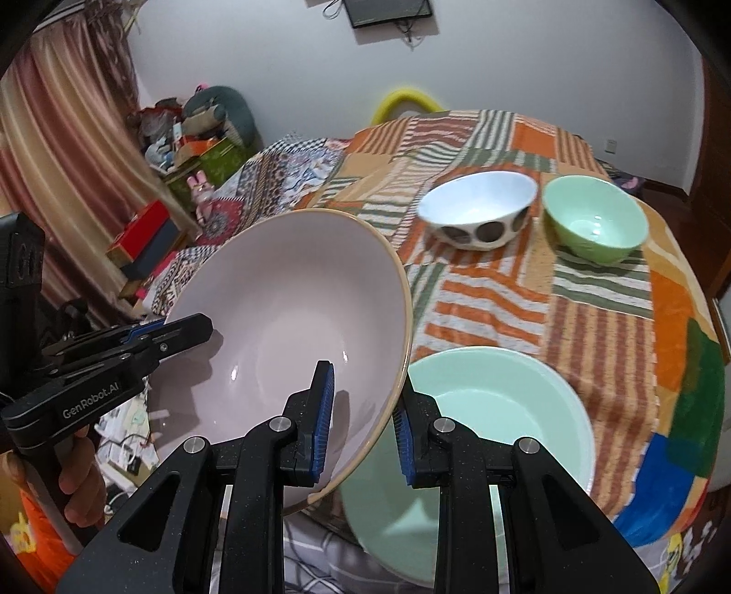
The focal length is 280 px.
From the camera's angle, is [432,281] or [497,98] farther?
[497,98]

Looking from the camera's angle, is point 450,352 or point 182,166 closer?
point 450,352

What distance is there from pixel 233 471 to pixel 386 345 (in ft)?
0.250

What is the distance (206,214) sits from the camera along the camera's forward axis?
0.912 m

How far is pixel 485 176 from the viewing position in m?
0.316

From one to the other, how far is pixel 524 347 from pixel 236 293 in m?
0.234

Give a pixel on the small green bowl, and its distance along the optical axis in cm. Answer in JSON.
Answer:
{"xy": [594, 224], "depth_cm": 25.8}

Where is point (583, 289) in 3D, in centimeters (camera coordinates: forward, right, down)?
(22.1, 23.0, -1.4)

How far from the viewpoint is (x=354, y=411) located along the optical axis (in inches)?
4.93

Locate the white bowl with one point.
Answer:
[480, 213]

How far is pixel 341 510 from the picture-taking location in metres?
0.188

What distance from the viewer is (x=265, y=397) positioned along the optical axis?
154mm

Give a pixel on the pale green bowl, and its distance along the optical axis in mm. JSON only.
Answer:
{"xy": [494, 411], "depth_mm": 190}

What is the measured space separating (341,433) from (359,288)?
70 mm

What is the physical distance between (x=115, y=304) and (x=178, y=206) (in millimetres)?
695

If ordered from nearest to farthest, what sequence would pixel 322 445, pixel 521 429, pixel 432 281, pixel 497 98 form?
pixel 322 445, pixel 521 429, pixel 432 281, pixel 497 98

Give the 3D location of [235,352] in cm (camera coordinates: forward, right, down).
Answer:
(17.0, -7.9, 3.2)

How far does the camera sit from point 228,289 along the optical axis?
0.173 meters

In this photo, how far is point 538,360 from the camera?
20.0cm

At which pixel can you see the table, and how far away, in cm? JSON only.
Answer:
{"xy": [594, 320], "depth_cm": 19.8}

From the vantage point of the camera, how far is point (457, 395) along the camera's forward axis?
8.21 inches
